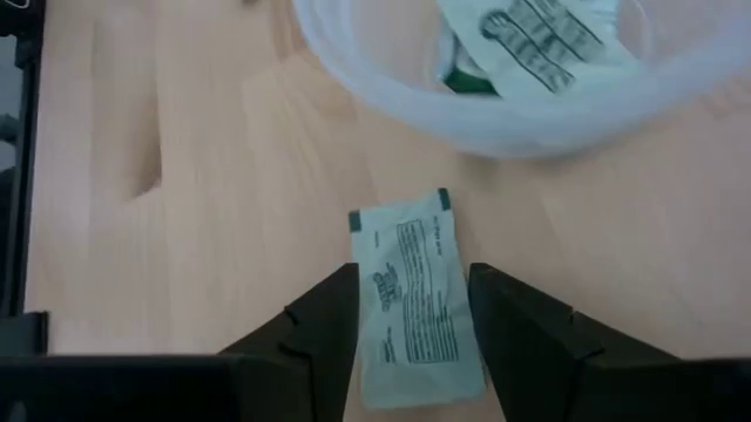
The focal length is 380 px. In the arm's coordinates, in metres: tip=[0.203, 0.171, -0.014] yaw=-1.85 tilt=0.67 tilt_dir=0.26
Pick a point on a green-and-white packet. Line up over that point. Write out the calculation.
Green-and-white packet: at (418, 344)
Going straight down, the gripper lands at: (414, 278)
Offset right in the picture ≈ 0.001 m
Offset up in the picture ≈ -0.018 m
Picture right, in the arm's axes = (cos(yaw), sin(yaw)) = (cos(-1.85), sin(-1.85)) = (-0.276, -0.961)
Picture up, in the arm's axes = (-sin(yaw), cos(yaw)) = (0.961, -0.276)
Move = offset right · picture right + offset up · picture up = 0.001 · (-0.276, -0.961) + (-0.018) · (0.961, -0.276) = (-0.018, 0.004) m
Goal = tip + move = (0.203, 0.171) + (-0.018, 0.004) = (0.185, 0.175) m
Length of the move = √((-0.018)² + 0.004²) = 0.018 m
Lined up to begin with (within 0.02 m)? 0.018 < 0.02, so yes
